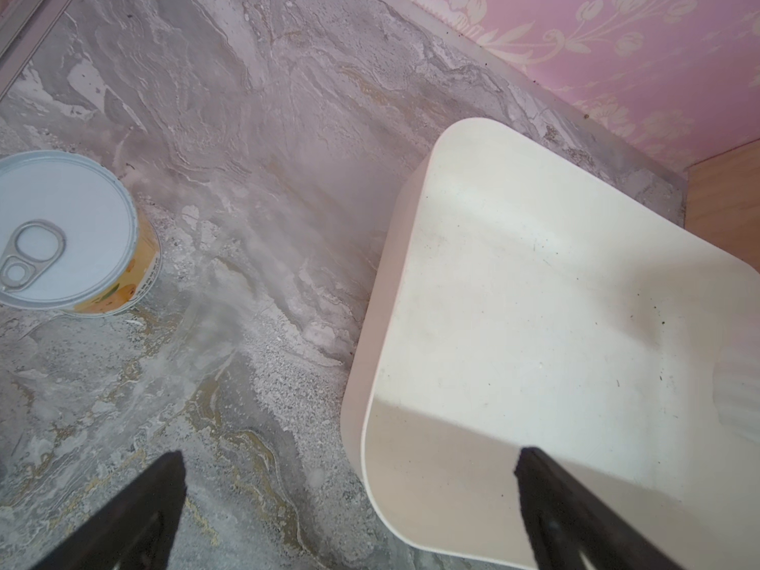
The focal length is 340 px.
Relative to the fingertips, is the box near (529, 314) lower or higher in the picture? The box near (529, 314) is higher in the picture.
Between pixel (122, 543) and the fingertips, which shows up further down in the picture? Pixel (122, 543) is further down in the picture.
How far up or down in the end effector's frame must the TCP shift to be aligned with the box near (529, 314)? It's 8.7cm down in the gripper's frame.
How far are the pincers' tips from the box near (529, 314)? That's about 27.3cm.
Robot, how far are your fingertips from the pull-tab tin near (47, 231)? Something like 18.0cm.
